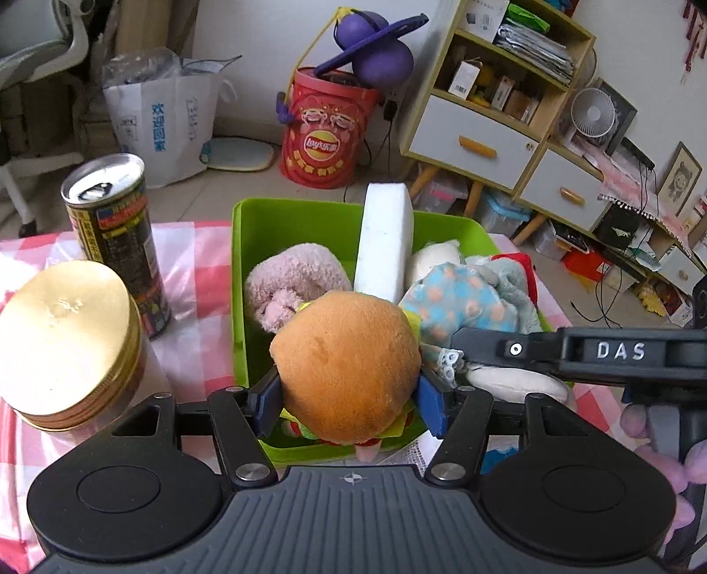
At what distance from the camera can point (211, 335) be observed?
0.772 feet

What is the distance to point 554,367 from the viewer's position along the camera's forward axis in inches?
4.77

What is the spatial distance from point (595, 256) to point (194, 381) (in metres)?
1.41

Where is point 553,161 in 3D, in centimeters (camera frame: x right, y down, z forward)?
(61.7, -39.3, 83.6)

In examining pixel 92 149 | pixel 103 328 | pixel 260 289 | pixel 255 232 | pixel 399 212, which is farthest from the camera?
pixel 92 149

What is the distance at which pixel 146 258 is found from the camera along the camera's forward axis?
177 millimetres

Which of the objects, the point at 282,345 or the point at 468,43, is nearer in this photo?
the point at 282,345

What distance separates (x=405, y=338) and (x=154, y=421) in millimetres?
93

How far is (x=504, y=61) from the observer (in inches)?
31.02

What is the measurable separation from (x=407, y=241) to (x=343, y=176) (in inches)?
32.93

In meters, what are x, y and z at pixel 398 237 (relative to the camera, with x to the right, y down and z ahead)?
(0.031, -0.035, 0.229)

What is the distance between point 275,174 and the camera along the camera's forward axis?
1.02 metres

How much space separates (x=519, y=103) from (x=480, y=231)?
823 millimetres

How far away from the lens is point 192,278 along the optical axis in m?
0.27

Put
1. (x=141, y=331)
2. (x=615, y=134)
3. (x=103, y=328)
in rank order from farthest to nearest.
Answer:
1. (x=615, y=134)
2. (x=141, y=331)
3. (x=103, y=328)

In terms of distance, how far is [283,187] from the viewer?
97.6 centimetres

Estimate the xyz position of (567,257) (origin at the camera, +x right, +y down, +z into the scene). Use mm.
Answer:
(869, -127, 1143)

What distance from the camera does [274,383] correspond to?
0.11m

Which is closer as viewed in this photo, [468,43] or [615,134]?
[468,43]

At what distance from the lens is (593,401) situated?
0.29 metres

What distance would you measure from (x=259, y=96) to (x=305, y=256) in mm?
1067

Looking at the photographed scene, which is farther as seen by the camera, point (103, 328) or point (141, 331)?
point (141, 331)

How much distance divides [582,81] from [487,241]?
1052 mm
